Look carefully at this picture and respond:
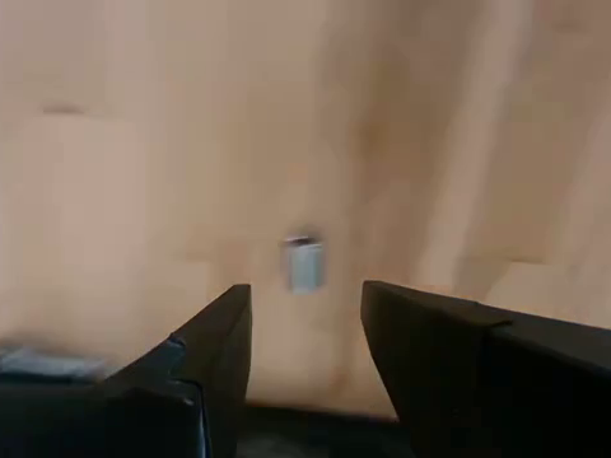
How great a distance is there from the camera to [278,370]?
253 millimetres

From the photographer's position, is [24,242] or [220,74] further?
[24,242]

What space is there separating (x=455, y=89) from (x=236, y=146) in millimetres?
105

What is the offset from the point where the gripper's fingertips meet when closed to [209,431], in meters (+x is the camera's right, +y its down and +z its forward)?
(-0.016, 0.012, -0.047)

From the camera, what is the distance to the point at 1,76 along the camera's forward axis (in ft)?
0.635

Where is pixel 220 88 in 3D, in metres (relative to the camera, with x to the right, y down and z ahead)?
(-0.041, -0.067, 0.194)

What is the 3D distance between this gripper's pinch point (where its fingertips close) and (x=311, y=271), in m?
0.118

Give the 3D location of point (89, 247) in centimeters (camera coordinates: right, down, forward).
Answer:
(-12.4, 1.1, 22.6)

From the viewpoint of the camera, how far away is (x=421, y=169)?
0.206 m

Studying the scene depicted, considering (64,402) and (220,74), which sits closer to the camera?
(64,402)

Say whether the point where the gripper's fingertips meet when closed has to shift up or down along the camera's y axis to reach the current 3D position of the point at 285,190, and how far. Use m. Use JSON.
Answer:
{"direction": "up", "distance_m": 0.040}

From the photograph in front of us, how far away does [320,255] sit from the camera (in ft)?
0.735

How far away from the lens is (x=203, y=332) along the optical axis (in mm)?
74

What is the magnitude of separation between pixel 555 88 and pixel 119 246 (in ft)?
0.757

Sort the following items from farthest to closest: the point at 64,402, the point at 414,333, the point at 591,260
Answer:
the point at 591,260 > the point at 414,333 > the point at 64,402

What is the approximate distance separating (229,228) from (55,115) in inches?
4.19

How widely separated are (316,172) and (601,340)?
15.8 cm

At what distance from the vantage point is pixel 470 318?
74 millimetres

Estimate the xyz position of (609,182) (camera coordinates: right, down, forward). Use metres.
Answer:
(0.143, -0.022, 0.207)

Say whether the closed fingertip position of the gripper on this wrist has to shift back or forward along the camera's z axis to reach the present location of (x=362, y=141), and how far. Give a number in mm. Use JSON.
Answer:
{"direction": "forward", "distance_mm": 92}

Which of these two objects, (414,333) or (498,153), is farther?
(498,153)

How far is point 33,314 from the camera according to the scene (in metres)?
0.244

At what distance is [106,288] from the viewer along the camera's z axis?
0.774ft

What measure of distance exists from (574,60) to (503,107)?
0.032 meters

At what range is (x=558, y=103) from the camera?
194 mm

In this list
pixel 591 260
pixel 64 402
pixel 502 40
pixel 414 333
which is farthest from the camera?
pixel 591 260
